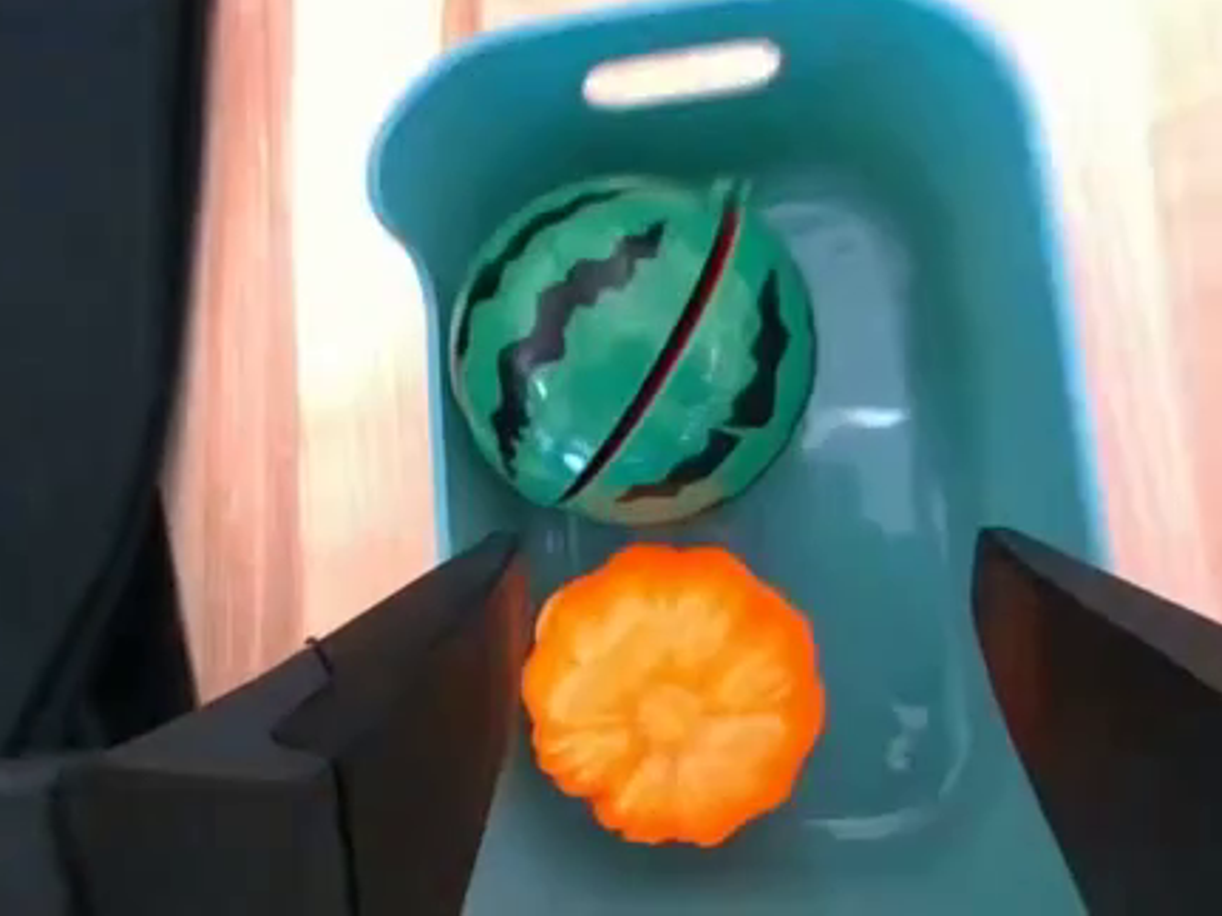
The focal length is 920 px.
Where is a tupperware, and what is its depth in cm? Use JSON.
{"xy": [996, 293], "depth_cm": 14.9}
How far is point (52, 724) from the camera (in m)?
0.178
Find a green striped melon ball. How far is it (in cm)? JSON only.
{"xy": [630, 350], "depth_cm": 13.3}
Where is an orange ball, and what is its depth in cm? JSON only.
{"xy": [673, 693], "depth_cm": 13.9}
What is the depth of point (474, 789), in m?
0.085
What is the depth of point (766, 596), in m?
0.146
